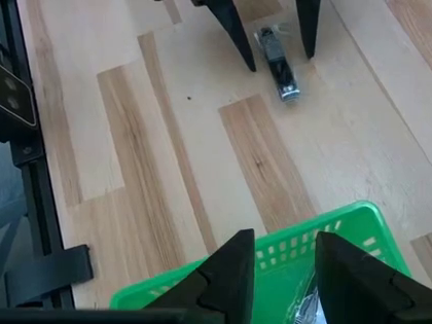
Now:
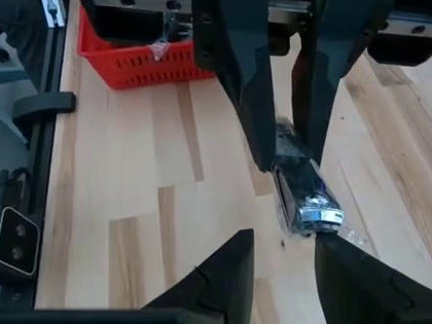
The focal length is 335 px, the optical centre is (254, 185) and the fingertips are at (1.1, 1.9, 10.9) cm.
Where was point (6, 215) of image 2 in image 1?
out of view
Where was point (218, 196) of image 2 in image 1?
[198, 32]
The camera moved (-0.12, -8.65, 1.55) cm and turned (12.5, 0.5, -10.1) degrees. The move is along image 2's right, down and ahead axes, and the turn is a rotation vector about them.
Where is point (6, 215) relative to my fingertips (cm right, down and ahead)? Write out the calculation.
In image 1: out of view, so can't triangulate
Depth by eye ≈ 23.7 cm
Right of the camera ≈ -17.8 cm
Down from the camera ≈ 2.2 cm
Offset = (right, down, depth) − fingertips = (-17.8, 2.2, 23.7) − (1.1, 1.9, 10.9) = (-18.9, 0.3, 12.8) cm
Between the fingers? no
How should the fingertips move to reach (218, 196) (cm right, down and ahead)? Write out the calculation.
In image 1: (198, 32)
Lens distortion: small
Without the rotation = (198, 32) rotated by (-12.5, -0.5, 10.1) degrees = (219, 106)
Disparity in y = 106 − 196 = -90 px
Pixels from centre = 106 − 185 = -79 px
Depth = (focal length × move down − pixels from centre × move ahead) / disparity = (335 × (-8.65) − (-79) × 1.55) / (-90) = (-2897.75 − (-122.45)) / (-90) = -2775.3 / (-90) = 30.8 cm
Right of the camera = (x − centre x) × depth / focal length = (218 − 254) × 30.8 / 335 = -3.3 cm
Down from the camera = (y − centre y) × depth / focal length = (196 − 185) × 30.8 / 335 = 1.0 cm
Offset = (right, down, depth) − fingertips = (-3.3, 1.0, 30.8) − (1.1, 1.9, 10.9) = (-4.4, -0.9, 19.9) cm
Between the fingers? no
